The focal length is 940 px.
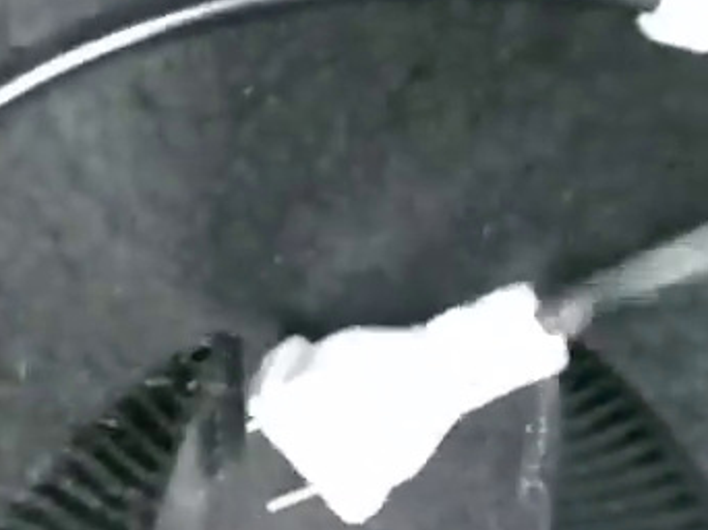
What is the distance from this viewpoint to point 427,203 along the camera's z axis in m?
0.117

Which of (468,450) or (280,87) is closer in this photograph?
(280,87)

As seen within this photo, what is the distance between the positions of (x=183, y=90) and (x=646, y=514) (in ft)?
0.223

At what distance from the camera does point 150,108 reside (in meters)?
0.110

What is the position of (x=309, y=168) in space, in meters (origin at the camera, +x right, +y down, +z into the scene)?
(-0.005, -0.012, 0.114)

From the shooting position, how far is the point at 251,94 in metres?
0.109

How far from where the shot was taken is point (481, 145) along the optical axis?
0.113m

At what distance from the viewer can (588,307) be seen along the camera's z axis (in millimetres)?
124

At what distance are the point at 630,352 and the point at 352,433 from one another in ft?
0.130

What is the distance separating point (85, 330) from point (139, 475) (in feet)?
0.105

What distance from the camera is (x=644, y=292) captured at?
0.123 metres

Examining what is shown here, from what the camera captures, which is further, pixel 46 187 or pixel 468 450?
pixel 468 450

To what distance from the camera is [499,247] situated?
0.120 metres

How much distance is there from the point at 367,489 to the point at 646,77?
0.060 meters

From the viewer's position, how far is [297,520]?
0.477 feet

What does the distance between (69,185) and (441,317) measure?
51 millimetres

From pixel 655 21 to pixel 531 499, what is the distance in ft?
0.239

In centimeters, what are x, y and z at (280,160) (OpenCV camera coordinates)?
(-0.9, -1.3, 11.4)

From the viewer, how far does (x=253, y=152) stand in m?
0.113

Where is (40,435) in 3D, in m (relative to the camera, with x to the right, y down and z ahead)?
(-0.046, 0.025, 0.136)
